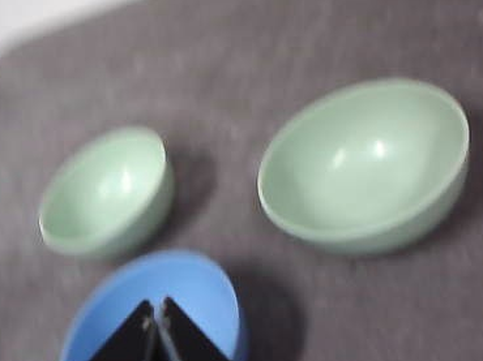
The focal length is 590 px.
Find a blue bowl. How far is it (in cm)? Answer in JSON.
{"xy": [183, 275], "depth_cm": 42.5}
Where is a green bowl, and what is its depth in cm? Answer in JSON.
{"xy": [363, 171], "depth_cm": 44.6}
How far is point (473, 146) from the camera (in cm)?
41.1
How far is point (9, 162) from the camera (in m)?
0.784
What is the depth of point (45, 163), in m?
0.728
